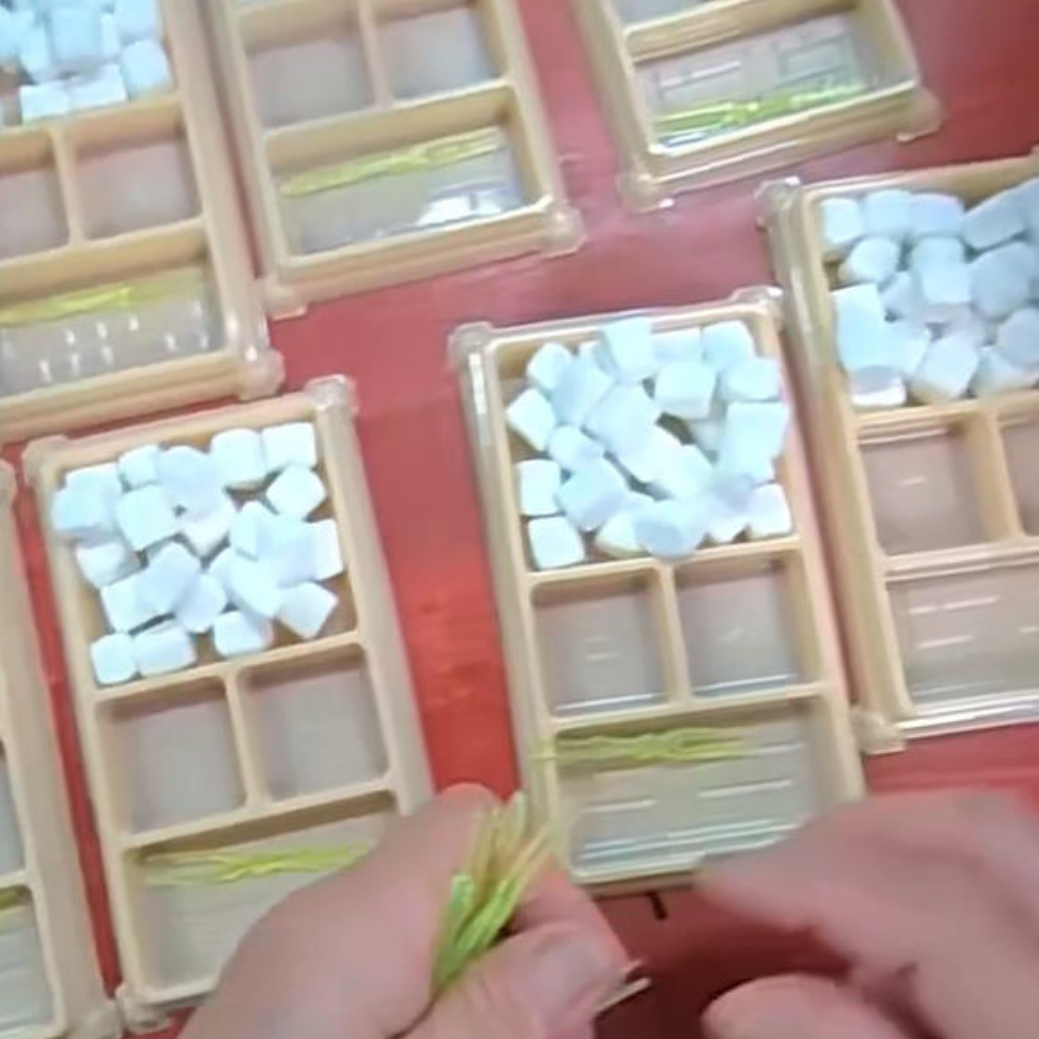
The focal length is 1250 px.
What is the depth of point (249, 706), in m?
0.280
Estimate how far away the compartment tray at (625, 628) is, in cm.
28.9
